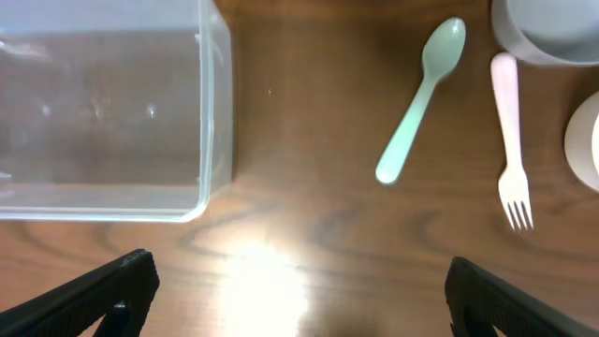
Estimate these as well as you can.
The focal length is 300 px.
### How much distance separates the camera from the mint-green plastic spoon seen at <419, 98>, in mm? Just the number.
284

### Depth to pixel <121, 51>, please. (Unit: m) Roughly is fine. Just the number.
0.31

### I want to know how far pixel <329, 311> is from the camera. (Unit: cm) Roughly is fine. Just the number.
31

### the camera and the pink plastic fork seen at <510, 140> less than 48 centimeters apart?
yep

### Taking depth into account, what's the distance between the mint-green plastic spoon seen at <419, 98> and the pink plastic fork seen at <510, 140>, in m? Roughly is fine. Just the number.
0.09

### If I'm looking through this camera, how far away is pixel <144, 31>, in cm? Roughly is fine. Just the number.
31

